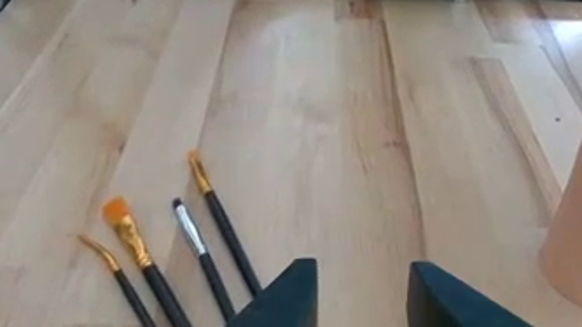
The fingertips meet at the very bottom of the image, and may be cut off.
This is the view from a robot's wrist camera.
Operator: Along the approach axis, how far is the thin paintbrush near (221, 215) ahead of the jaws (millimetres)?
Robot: 203
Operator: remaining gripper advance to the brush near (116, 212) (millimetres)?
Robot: 199
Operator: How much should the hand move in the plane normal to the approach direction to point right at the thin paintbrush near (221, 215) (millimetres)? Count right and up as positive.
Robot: [-66, -51]
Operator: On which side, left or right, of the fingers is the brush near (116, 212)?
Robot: left
